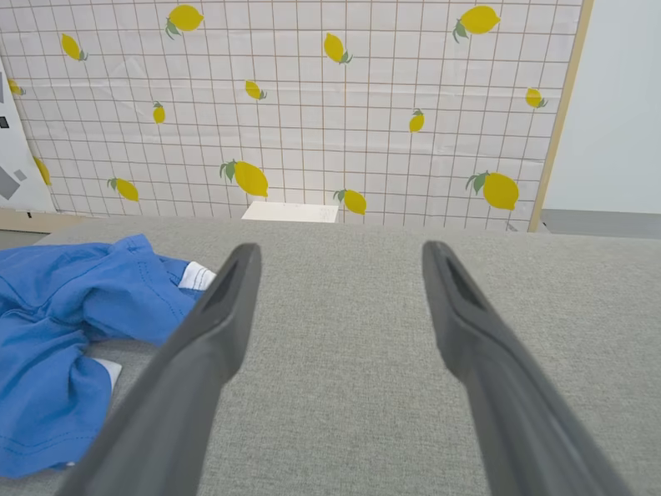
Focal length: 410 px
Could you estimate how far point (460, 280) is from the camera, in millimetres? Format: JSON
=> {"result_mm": 91}
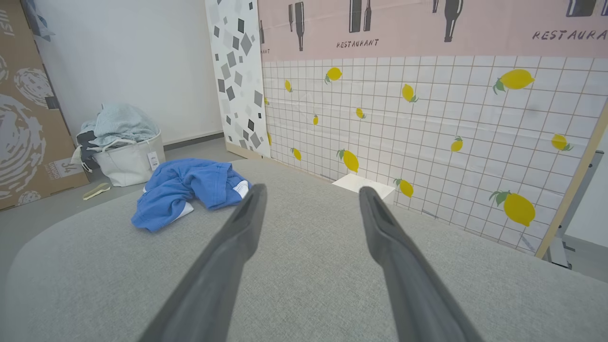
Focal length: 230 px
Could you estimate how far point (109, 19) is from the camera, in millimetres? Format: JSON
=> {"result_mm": 1421}
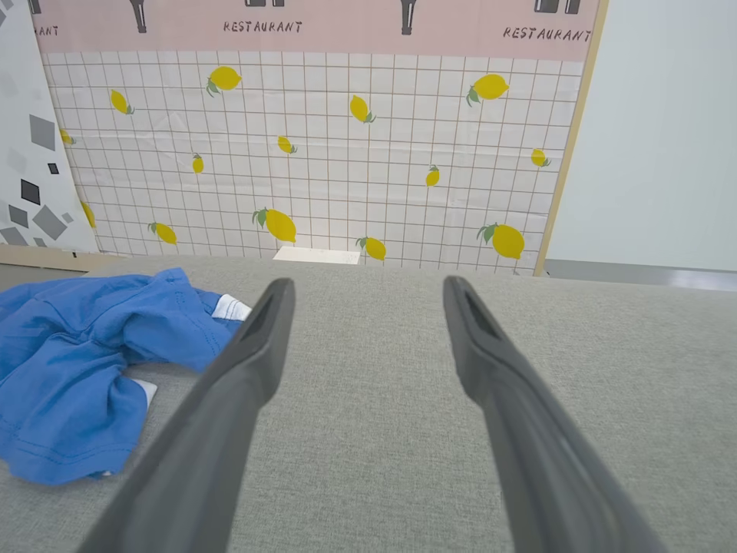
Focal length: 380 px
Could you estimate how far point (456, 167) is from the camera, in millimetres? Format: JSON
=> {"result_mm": 870}
